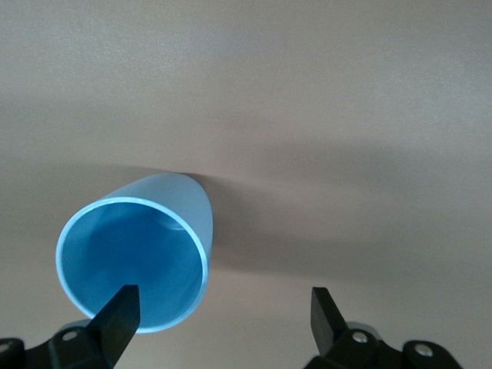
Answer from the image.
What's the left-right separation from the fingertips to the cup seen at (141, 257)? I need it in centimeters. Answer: left 6.5
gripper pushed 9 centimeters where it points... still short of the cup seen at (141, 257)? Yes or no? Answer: no
